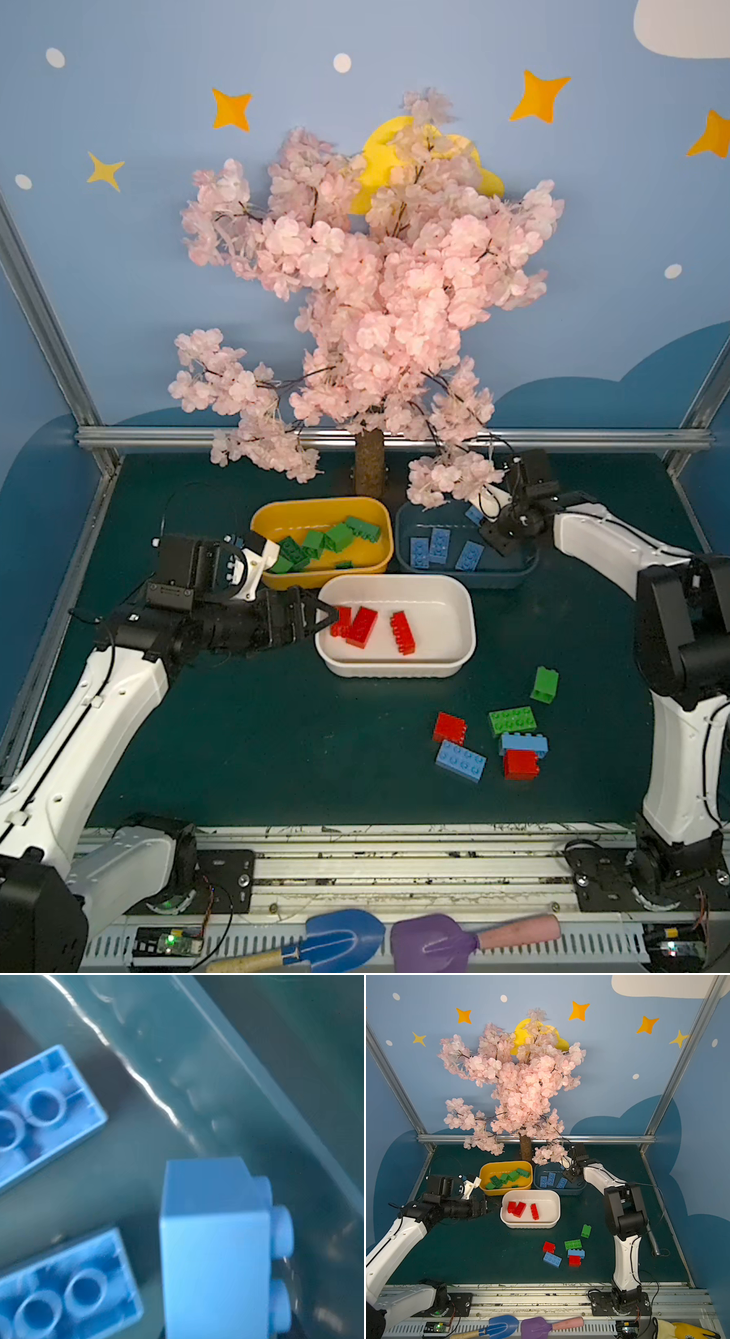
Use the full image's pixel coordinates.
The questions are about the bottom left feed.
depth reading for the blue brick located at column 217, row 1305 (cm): 6.5
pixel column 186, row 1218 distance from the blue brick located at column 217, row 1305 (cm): 1.7
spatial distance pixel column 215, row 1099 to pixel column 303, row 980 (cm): 10.1
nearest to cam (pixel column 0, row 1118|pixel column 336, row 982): pixel column 0, row 1118
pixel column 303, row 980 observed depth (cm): 19.0
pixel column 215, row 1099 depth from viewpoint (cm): 14.4
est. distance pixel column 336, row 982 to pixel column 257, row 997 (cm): 5.4
